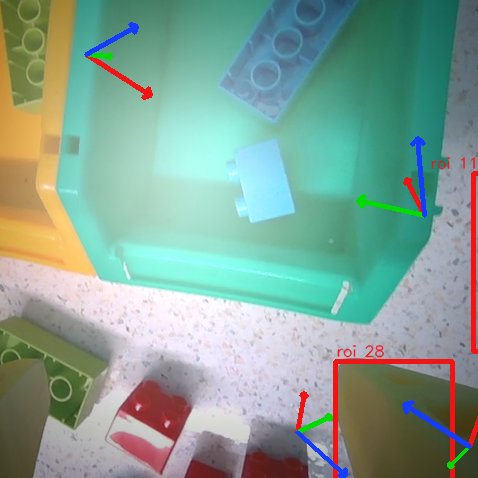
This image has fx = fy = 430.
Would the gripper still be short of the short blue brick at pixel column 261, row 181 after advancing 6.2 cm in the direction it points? yes
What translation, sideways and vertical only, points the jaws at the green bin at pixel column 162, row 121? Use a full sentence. To line the gripper up with the green bin at pixel column 162, row 121, it should move 1.3 cm to the left and 2.3 cm up.
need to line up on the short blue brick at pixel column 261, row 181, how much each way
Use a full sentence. The planar move that aligns the end effector with the short blue brick at pixel column 261, row 181 is 3.0 cm to the right and 1.0 cm up.
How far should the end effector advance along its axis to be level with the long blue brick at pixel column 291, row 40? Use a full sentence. The forward offset of the long blue brick at pixel column 291, row 40 from the gripper's fingertips along the gripper's axis is 12.9 cm.
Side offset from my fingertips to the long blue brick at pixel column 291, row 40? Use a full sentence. To be in line with the long blue brick at pixel column 291, row 40, the fingertips should slide 4.4 cm to the right.
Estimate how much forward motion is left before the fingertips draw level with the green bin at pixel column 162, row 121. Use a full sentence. The remaining forward travel before the fingers are even with the green bin at pixel column 162, row 121 is 14.9 cm.
